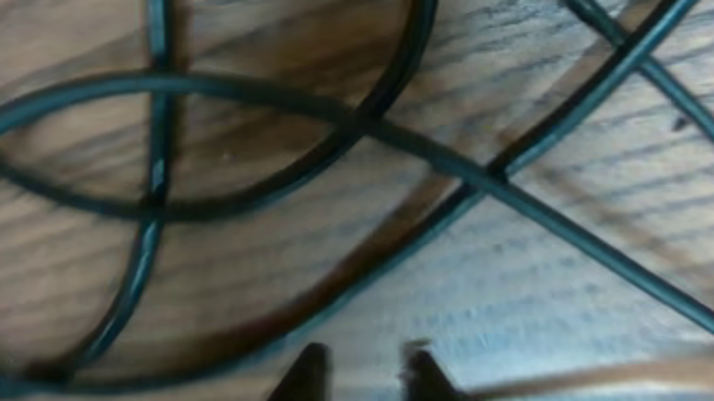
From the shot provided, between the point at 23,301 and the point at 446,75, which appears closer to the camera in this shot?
the point at 446,75

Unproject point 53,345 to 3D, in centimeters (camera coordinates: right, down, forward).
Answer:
(-7.3, 3.5, 15.0)

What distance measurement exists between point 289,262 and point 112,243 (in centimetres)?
4.1

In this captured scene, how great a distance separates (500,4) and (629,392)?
0.091m

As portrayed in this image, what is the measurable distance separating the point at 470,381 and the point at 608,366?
3.1 cm

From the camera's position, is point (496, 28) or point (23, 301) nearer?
point (496, 28)

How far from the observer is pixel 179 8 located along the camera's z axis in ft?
0.391

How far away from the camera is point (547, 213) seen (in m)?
0.122

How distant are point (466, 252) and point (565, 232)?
21 mm

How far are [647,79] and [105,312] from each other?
12.9 cm

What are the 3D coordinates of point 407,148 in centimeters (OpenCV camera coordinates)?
(1.0, -1.1, 12.1)

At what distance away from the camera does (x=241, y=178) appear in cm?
13.0

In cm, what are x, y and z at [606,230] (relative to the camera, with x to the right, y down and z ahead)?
(5.2, 0.6, 12.6)

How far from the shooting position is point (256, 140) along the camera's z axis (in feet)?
0.416

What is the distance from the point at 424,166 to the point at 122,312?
0.254ft

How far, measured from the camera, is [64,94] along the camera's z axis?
0.126 metres

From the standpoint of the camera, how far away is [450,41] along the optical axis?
11.6 centimetres

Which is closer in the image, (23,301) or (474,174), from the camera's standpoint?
(474,174)

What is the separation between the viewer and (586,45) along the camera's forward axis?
0.113 metres

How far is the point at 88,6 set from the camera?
12.1cm

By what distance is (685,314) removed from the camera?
128 mm
